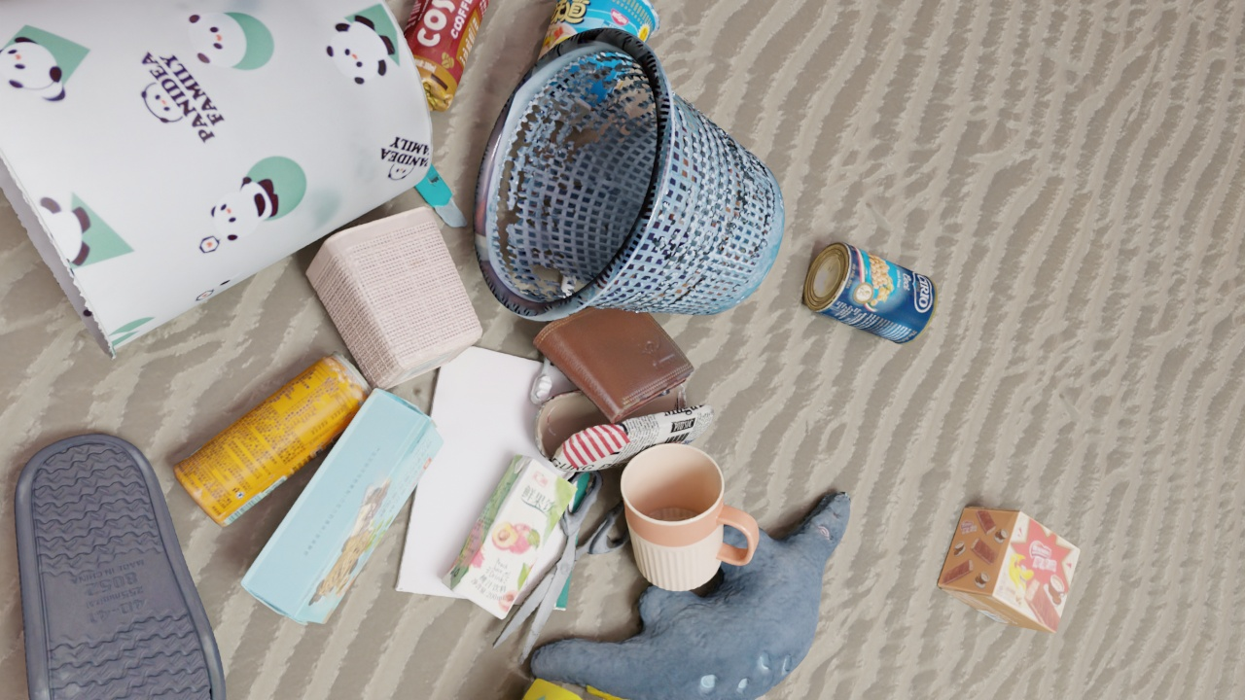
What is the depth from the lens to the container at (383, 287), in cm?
69.6
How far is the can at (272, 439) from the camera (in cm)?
67.8
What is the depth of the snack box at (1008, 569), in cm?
92.7
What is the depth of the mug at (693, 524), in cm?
75.4
